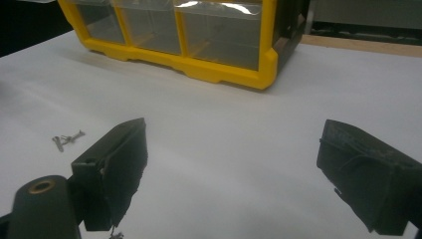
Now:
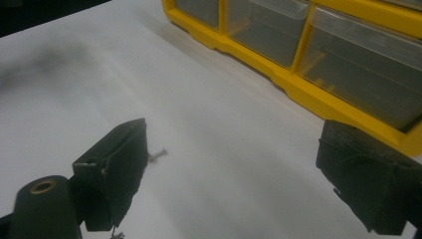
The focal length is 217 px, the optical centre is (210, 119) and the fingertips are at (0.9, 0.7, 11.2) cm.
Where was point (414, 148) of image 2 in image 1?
[266, 78]
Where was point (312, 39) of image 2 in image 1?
[185, 24]
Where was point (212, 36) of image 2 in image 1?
[122, 49]
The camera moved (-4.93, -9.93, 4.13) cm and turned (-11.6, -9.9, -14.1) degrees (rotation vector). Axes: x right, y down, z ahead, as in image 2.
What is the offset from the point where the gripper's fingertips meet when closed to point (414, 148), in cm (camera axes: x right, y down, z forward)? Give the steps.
In image 1: (266, 78)
Lens distortion: small
Corrected for the turn = (266, 78) rotated by (11.6, 9.9, 14.1) degrees = (328, 48)
Disparity in y = 48 - 148 = -100 px
Pixels from centre = 48 - 119 = -71 px
Depth = (focal length * move down - pixels from centre * move ahead) / disparity = (217 * (-9.93) - (-71) * 4.13) / (-100) = (-2154.81 - (-293.23)) / (-100) = -1861.58 / (-100) = 18.6 cm
Right of the camera ~ 17.6 cm
Down from the camera ~ 2.6 cm
From the fingertips = (right, down, depth) - fingertips = (17.6, 2.6, 18.6) - (0.9, 0.7, 11.2) = (16.7, 1.9, 7.4) cm
Would closing now pinch that exact spot? no
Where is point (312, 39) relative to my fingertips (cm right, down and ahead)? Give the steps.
In image 1: (185, 24)
Lens distortion: small
Corrected for the turn = (185, 24) rotated by (11.6, 9.9, 14.1) degrees = (254, -34)
Disparity in y = -34 - 39 = -73 px
Pixels from centre = -34 - 119 = -153 px
Depth = (focal length * move down - pixels from centre * move ahead) / disparity = (217 * (-9.93) - (-153) * 4.13) / (-73) = (-2154.81 - (-631.89)) / (-73) = -1522.92 / (-73) = 20.9 cm
Right of the camera = (x - centre x) * depth / focal length = (312 - 210) * 20.9 / 217 = 9.8 cm
Down from the camera = (y - centre y) * depth / focal length = (39 - 119) * 20.9 / 217 = -7.7 cm
From the fingertips = (right, down, depth) - fingertips = (9.8, -7.7, 20.9) - (0.9, 0.7, 11.2) = (8.9, -8.4, 9.7) cm
Would closing now pinch that exact spot? no
